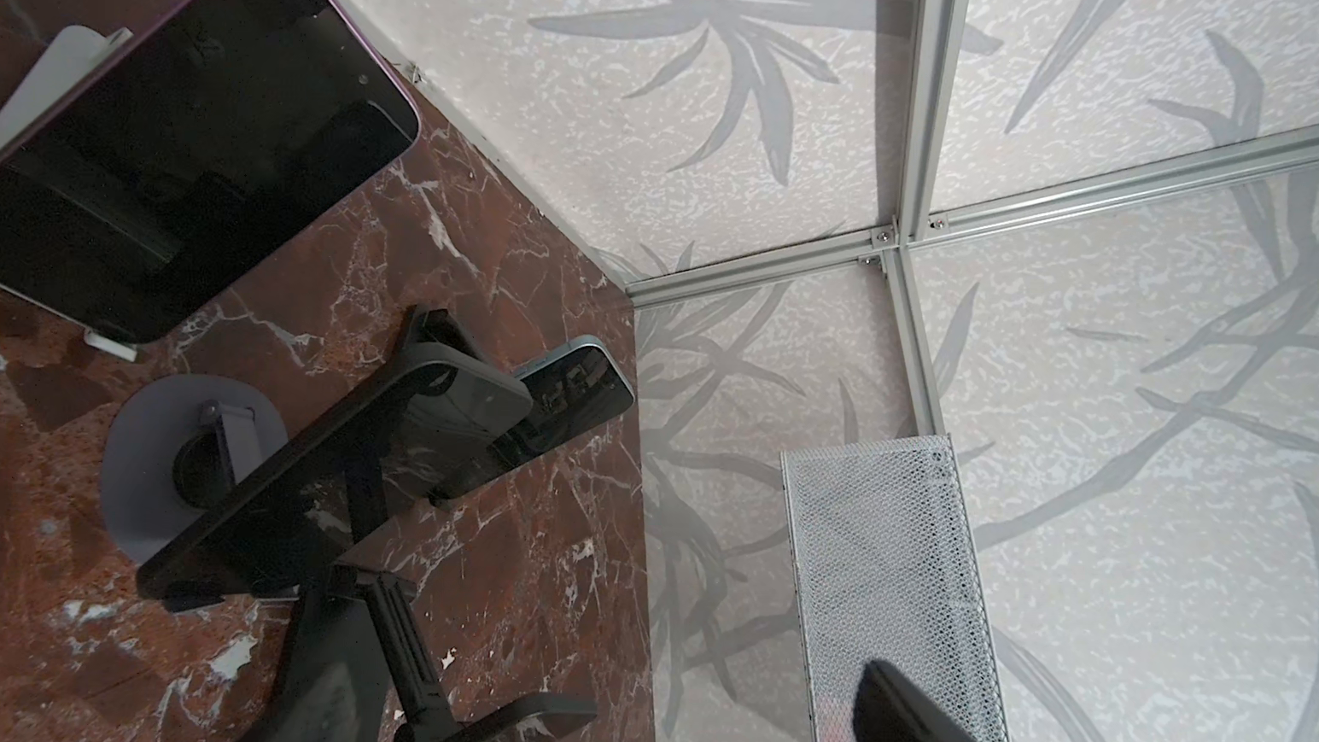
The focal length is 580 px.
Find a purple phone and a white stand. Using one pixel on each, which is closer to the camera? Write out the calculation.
Purple phone: pixel (245, 113), depth: about 18.7 cm
White stand: pixel (80, 49), depth: about 23.7 cm
Depths: 18.7 < 23.7
Closer: purple phone
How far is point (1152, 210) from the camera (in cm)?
67.2
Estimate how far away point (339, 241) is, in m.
0.36
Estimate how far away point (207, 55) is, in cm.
17.3
